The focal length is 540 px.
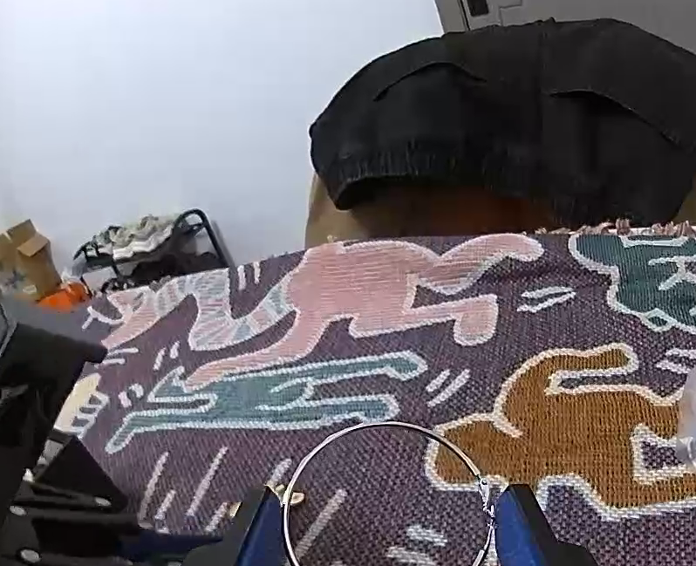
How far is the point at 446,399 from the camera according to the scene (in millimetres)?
296

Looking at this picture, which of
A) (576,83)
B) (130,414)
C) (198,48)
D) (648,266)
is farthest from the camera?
(198,48)

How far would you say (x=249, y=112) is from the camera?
1775 millimetres

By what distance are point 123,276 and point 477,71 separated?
179.1 centimetres

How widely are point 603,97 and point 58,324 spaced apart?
521 mm

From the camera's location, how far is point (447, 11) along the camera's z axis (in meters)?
1.414

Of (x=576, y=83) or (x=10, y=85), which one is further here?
(x=10, y=85)

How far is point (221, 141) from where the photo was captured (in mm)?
1862

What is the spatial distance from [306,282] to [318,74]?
1.366 meters

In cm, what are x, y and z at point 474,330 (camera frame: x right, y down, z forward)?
(8.3, 3.0, 34.8)

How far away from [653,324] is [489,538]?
17.4cm

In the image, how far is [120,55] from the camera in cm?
177.3

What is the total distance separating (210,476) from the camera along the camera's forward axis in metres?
0.301

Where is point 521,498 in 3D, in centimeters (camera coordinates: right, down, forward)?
(3.6, 4.5, 10.2)

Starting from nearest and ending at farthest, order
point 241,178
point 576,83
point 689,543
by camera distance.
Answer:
point 689,543
point 576,83
point 241,178

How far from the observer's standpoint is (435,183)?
1.984 ft

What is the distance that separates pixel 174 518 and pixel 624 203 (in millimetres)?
465

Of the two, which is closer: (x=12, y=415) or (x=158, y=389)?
(x=12, y=415)

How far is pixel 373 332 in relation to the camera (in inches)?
15.18

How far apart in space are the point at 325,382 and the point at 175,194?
6.094 ft

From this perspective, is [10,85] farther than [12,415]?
Yes

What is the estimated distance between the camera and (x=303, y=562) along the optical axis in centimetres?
22.6

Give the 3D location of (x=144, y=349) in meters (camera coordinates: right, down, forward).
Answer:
(-0.197, 0.059, 0.492)
